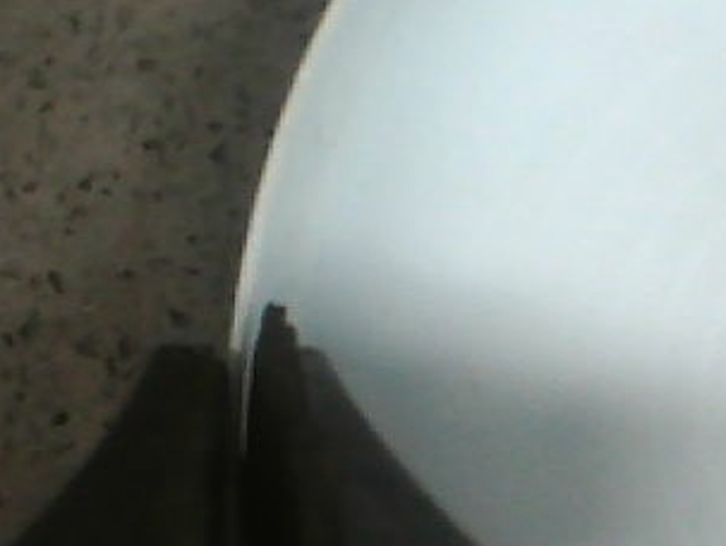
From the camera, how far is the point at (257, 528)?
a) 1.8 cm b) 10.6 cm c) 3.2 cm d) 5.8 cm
b
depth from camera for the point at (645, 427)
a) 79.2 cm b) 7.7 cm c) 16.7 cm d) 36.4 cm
c
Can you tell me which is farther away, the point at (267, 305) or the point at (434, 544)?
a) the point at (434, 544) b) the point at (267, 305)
b
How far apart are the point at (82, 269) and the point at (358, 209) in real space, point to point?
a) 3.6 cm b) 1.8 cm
a
